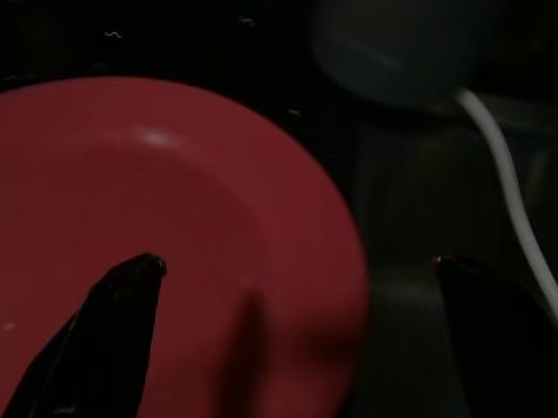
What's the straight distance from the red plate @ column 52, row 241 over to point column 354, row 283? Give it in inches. The direct distance between the red plate @ column 52, row 241 and point column 354, row 283 works out to 5.3in.
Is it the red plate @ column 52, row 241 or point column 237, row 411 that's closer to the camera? Weighing the red plate @ column 52, row 241 against point column 237, row 411 for camera distance, the nearer is point column 237, row 411.
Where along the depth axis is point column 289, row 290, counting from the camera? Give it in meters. Point column 289, row 290 has a depth from the camera of 0.200m.
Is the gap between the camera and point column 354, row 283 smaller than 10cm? No
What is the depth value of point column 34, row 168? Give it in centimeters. Point column 34, row 168 is at a depth of 22.7cm.
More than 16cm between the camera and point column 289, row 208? Yes
